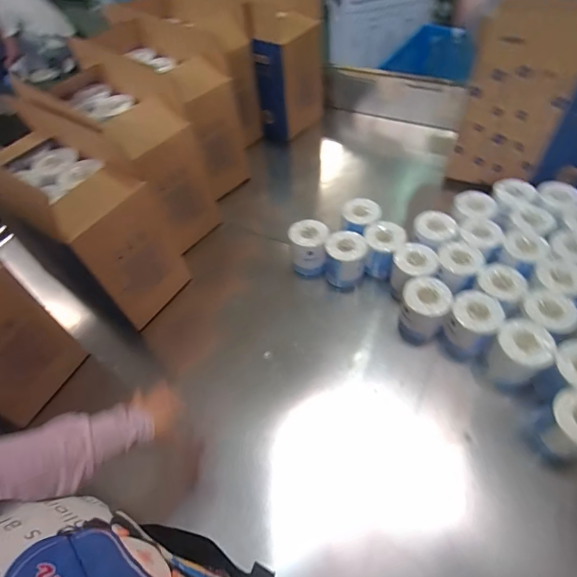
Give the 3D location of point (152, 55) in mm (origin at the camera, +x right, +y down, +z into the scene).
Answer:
(-416, -712, 1152)

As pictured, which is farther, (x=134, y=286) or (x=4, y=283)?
(x=134, y=286)

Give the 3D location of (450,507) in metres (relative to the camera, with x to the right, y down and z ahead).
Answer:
(0.302, 0.407, 0.699)

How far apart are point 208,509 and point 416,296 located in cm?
61.7

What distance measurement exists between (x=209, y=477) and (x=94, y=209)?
1.951 feet

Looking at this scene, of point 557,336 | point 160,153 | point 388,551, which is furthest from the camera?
point 160,153

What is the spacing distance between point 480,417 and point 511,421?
0.057 meters

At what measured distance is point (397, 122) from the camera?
1.569 metres

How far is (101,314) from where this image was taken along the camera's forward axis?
110.0 centimetres

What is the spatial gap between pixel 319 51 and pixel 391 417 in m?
1.261

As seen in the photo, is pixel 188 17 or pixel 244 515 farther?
pixel 188 17

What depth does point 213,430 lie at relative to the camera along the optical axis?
33.16 inches

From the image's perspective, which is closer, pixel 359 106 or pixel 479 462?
pixel 479 462

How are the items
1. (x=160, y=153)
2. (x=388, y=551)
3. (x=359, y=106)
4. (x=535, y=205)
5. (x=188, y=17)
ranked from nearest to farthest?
(x=388, y=551), (x=160, y=153), (x=535, y=205), (x=188, y=17), (x=359, y=106)

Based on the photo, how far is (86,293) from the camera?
1.077 meters

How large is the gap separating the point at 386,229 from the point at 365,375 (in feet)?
1.264

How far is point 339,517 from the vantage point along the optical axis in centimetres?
73.5

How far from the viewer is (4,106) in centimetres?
208.9

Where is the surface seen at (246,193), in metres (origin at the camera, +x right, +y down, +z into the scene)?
(-0.140, -0.320, 1.267)

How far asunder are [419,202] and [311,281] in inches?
21.97

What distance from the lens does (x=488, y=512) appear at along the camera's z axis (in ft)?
2.272

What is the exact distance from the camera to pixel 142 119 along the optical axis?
81.7 cm

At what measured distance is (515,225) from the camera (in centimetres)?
94.1
